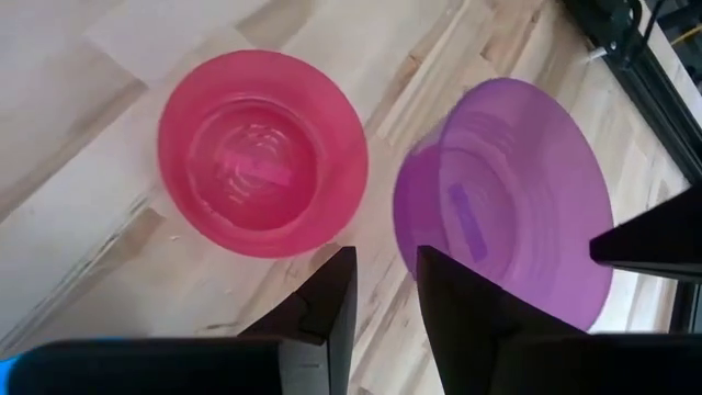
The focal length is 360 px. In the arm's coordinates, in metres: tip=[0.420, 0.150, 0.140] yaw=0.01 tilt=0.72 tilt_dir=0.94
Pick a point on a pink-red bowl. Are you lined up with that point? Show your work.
Pink-red bowl: at (261, 166)
Going straight down, the gripper lands at: (273, 266)
Error right in the picture ≈ -0.012 m
Error up in the picture ≈ 0.066 m
Picture right, in the arm's axes = (cos(yaw), sin(yaw)) = (cos(0.01), sin(0.01)) = (1.000, 0.010)
Picture up, in the arm's axes = (-sin(yaw), cos(yaw)) = (-0.010, 1.000)
Move = error right × picture right + error up × picture up = -0.012 × (1.000, 0.010) + 0.066 × (-0.010, 1.000) = (-0.013, 0.066) m
Target = tip + move = (0.420, 0.150) + (-0.013, 0.066) = (0.407, 0.216) m
Length of the move = √((-0.013)² + 0.066²) = 0.067 m
Lined up (within 0.02 m)? 0.067 ≥ 0.02, so no
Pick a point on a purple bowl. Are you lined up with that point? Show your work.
Purple bowl: at (516, 198)
Going straight down, the gripper lands at: (273, 266)
Error right in the picture ≈ 0.107 m
Error up in the picture ≈ 0.037 m
Picture right, in the arm's axes = (cos(yaw), sin(yaw)) = (cos(0.01), sin(0.01)) = (1.000, 0.010)
Picture up, in the arm's axes = (-sin(yaw), cos(yaw)) = (-0.010, 1.000)
Move = error right × picture right + error up × picture up = 0.107 × (1.000, 0.010) + 0.037 × (-0.010, 1.000) = (0.107, 0.038) m
Target = tip + move = (0.420, 0.150) + (0.107, 0.038) = (0.527, 0.188) m
Length of the move = √(0.107² + 0.038²) = 0.114 m
Lined up (within 0.02 m)? 0.114 ≥ 0.02, so no
